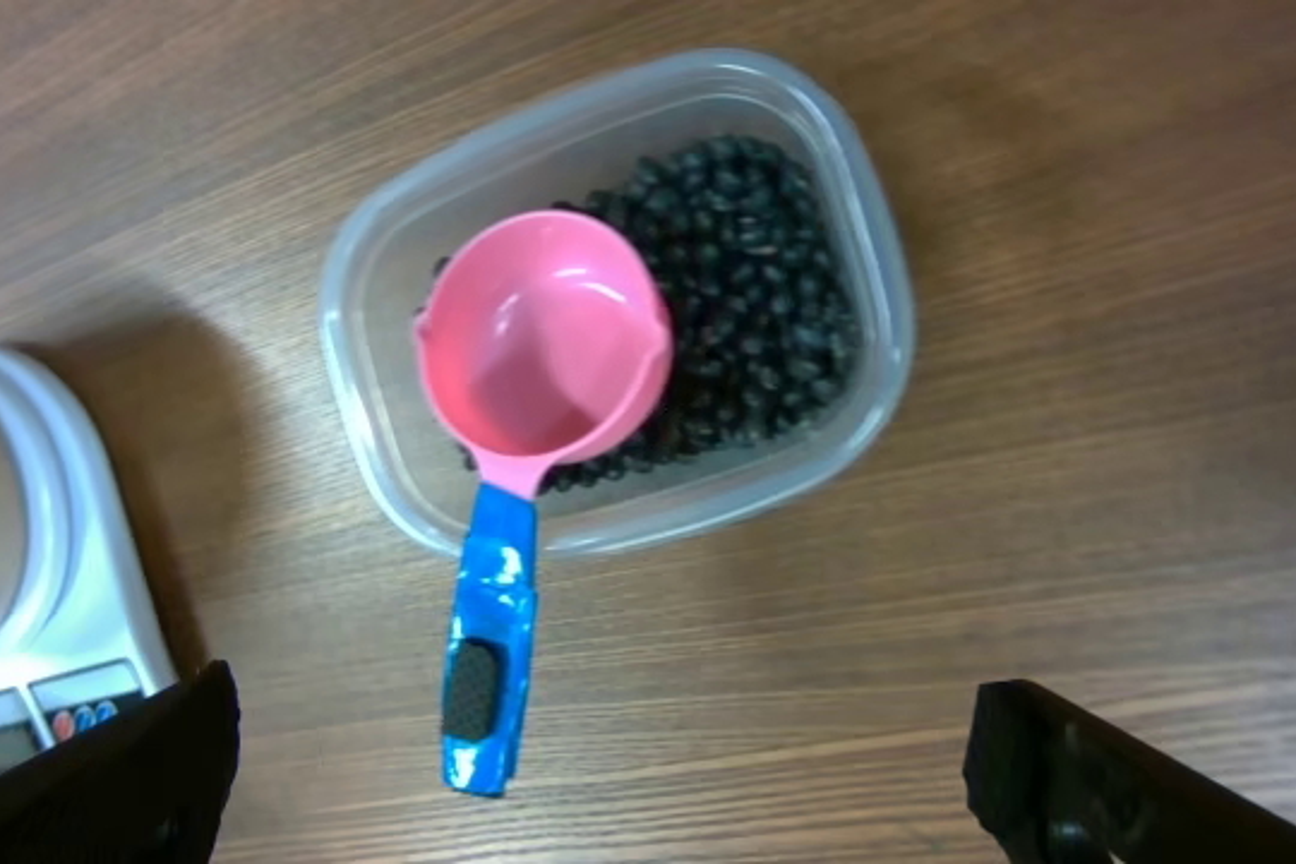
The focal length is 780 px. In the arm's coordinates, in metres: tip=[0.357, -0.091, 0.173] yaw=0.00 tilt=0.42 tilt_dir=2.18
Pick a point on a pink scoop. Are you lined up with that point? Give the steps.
Pink scoop: at (541, 325)
Spot straight below the gripper: (726, 526)
Error right in the picture ≈ -0.063 m
Error up in the picture ≈ 0.055 m
Picture right, in the arm's axes = (cos(yaw), sin(yaw)) = (cos(0.00), sin(0.00)) = (1.000, 0.000)
Picture up, in the arm's axes = (-sin(yaw), cos(yaw)) = (0.000, 1.000)
Move = error right * picture right + error up * picture up = -0.063 * (1.000, 0.000) + 0.055 * (0.000, 1.000) = (-0.063, 0.055) m
Target = tip + move = (0.357, -0.091) + (-0.063, 0.055) = (0.294, -0.036) m
Distance to move = sqrt((-0.063)^2 + 0.055^2) = 0.084 m
Lined up (within 0.02 m)? 0.084 >= 0.02, so no
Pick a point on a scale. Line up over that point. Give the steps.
Scale: at (73, 661)
Spot straight below the gripper: (726, 526)
Error right in the picture ≈ -0.299 m
Error up in the picture ≈ -0.091 m
Picture right, in the arm's axes = (cos(yaw), sin(yaw)) = (cos(0.00), sin(0.00)) = (1.000, 0.000)
Picture up, in the arm's axes = (-sin(yaw), cos(yaw)) = (0.000, 1.000)
Move = error right * picture right + error up * picture up = -0.299 * (1.000, 0.000) + (-0.091) * (0.000, 1.000) = (-0.299, -0.091) m
Target = tip + move = (0.357, -0.091) + (-0.299, -0.091) = (0.058, -0.182) m
Distance to move = sqrt((-0.299)^2 + (-0.091)^2) = 0.313 m
Lined up already (within 0.02 m)? 0.313 >= 0.02, so no
